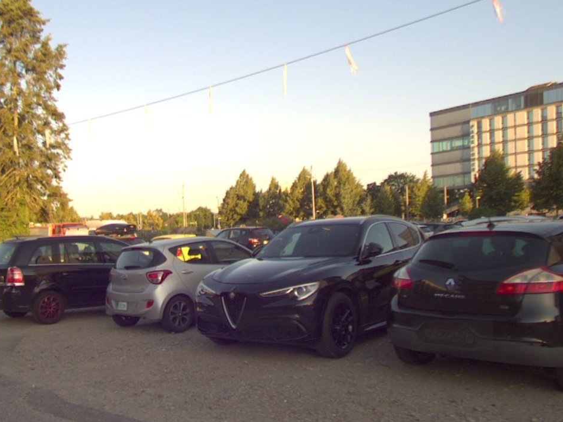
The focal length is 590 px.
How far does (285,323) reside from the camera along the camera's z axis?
255 inches

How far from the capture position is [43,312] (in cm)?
1031

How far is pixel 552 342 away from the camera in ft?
16.9

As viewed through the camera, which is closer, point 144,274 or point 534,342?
point 534,342

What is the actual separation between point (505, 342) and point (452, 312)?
477mm

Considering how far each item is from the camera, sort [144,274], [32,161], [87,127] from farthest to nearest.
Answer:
1. [32,161]
2. [87,127]
3. [144,274]

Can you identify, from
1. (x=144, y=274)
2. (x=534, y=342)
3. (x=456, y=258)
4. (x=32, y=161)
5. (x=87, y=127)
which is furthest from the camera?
(x=32, y=161)

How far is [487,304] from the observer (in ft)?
17.8

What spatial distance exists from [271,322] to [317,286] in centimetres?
63

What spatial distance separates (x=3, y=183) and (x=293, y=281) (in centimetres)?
4136

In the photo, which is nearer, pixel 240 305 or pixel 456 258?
pixel 456 258

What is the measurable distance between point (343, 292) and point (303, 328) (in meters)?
0.67

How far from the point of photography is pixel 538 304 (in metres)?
5.31

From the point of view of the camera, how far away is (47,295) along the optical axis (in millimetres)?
10429

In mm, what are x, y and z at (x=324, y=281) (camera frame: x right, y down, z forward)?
(449, 764, 6746)

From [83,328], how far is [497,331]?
23.9ft

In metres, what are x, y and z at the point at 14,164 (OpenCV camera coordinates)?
(-20.32, -3.51, 42.85)

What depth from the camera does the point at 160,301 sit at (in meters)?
9.01

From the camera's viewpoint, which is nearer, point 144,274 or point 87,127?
point 144,274

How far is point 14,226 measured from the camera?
1563 inches

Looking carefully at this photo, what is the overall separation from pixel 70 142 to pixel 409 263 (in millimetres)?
39091

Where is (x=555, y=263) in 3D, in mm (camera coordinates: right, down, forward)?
(2236, 435, 5431)

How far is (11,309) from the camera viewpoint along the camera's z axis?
394 inches
